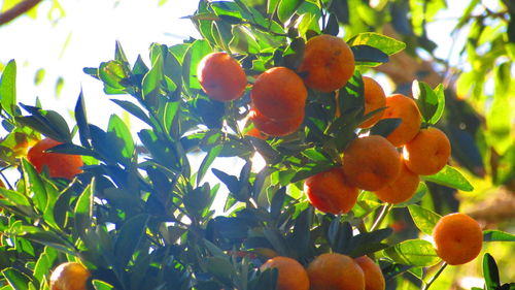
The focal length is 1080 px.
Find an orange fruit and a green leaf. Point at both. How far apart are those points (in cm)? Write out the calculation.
Orange fruit: pixel (371, 163), depth ≈ 112.3 cm
Green leaf: pixel (84, 210), depth ≈ 107.0 cm
Difference across the image ≈ 29.1 cm
Depth difference = 112.3 − 107.0 = 5.3 cm
Straight-line distance = √(difference across the image² + depth difference²) = √(29.1² + 5.3²) = 29.6 cm
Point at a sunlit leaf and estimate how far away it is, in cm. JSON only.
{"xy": [413, 253], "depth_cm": 122.5}
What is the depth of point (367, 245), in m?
1.137
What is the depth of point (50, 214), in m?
1.114
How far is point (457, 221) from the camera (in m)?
1.234
